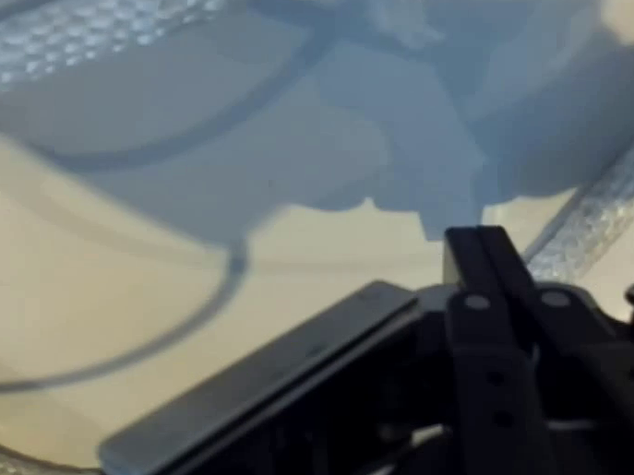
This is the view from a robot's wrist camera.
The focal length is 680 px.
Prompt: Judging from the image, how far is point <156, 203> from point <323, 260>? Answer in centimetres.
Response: approximately 5.0 centimetres

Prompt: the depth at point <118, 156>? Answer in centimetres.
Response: approximately 17.1 centimetres

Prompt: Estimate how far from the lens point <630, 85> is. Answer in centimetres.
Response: approximately 15.9 centimetres

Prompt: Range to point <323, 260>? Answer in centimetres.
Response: approximately 19.9 centimetres

